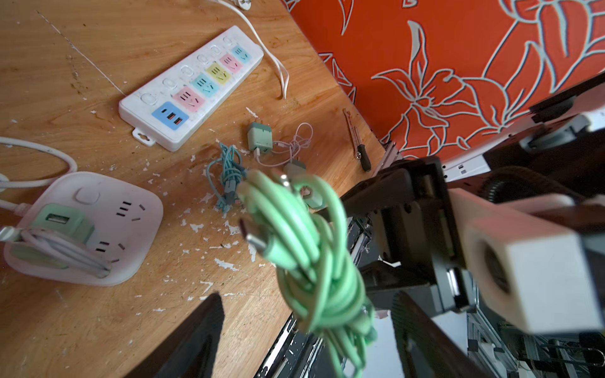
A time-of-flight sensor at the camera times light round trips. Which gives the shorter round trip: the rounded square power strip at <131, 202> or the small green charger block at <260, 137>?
the rounded square power strip

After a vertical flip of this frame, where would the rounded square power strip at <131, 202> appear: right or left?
left

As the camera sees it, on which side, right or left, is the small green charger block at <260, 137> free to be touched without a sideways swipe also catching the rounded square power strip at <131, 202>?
right

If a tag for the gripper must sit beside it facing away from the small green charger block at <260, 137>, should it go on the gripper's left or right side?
right

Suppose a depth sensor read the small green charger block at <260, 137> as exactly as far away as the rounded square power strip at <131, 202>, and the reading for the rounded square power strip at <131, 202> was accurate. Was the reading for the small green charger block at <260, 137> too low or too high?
too low

